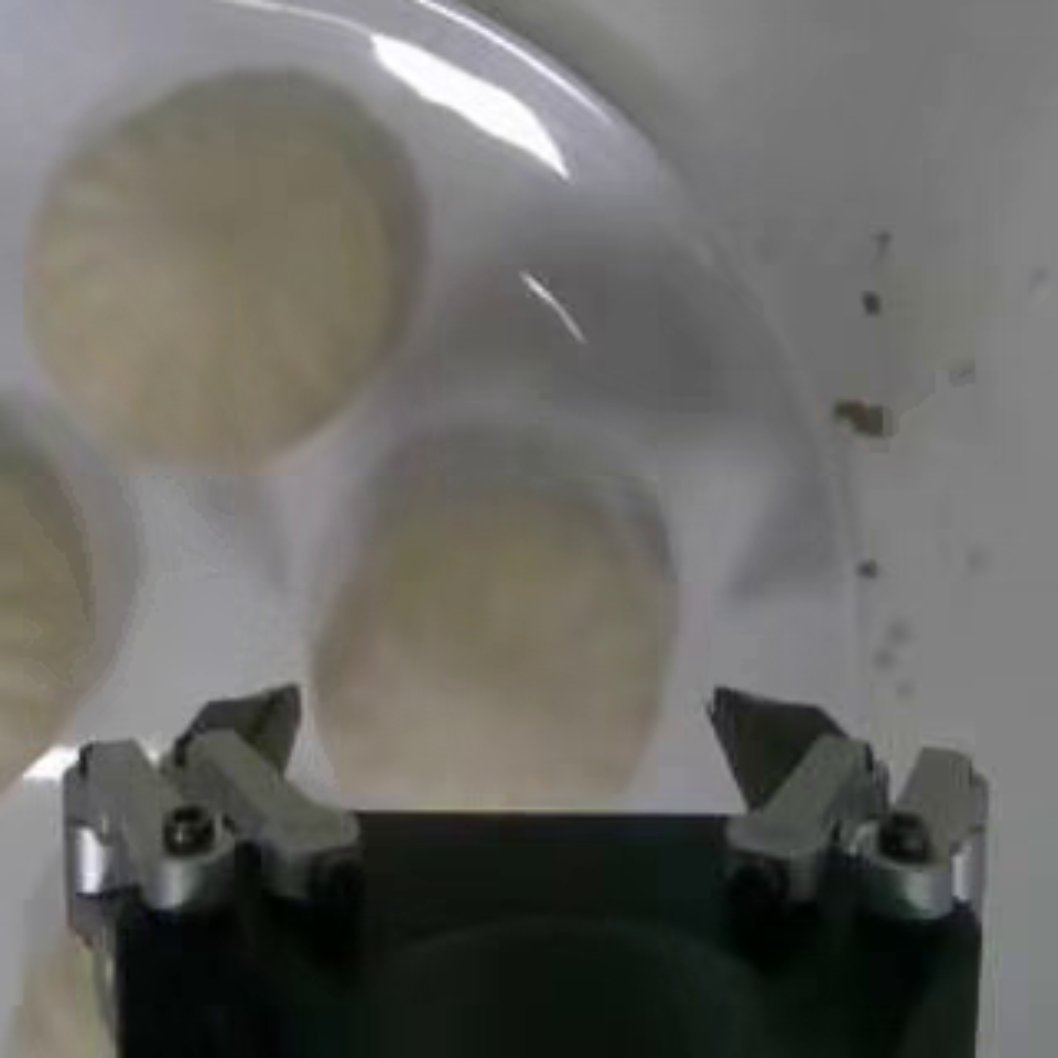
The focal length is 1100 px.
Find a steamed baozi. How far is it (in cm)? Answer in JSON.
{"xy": [490, 616], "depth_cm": 25.8}
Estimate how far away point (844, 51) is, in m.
0.279
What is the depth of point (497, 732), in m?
0.259
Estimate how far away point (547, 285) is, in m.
0.261
